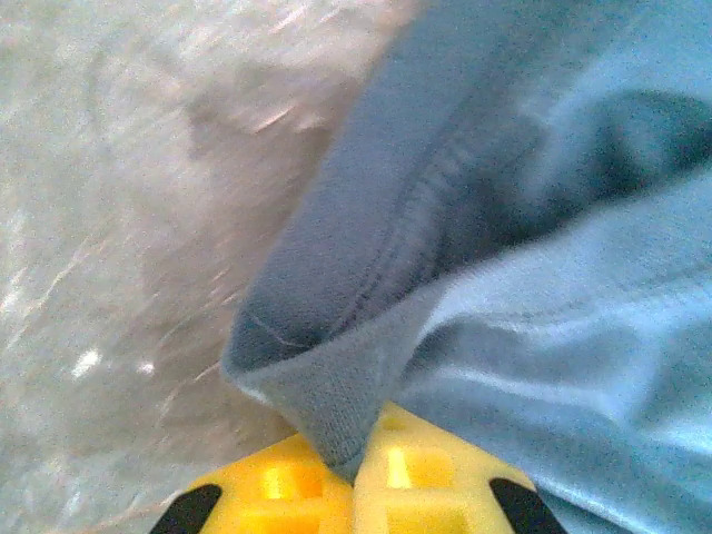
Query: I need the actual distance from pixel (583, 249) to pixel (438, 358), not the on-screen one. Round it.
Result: 4 centimeters
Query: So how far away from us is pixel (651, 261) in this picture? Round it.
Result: 9 centimeters
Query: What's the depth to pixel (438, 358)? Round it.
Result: 9 centimeters
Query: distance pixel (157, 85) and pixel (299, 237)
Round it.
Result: 4 centimeters
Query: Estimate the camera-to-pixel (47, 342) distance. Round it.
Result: 8 centimeters
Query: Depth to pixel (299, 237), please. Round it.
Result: 8 centimeters
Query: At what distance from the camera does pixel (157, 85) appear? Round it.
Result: 7 centimeters
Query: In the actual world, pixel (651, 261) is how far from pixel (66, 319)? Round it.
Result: 11 centimeters
